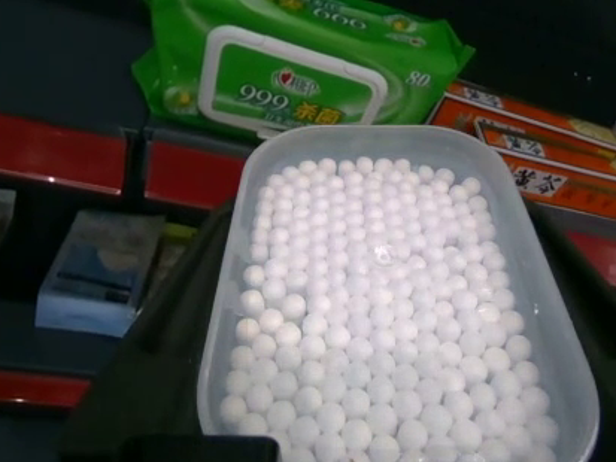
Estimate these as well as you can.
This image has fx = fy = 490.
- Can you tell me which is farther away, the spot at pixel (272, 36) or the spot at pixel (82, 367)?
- The spot at pixel (82, 367)
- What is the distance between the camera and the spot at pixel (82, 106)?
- 13.5 inches
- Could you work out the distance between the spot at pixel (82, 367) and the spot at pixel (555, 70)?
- 28.4 inches
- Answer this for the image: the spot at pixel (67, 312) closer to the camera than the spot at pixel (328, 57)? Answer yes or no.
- No
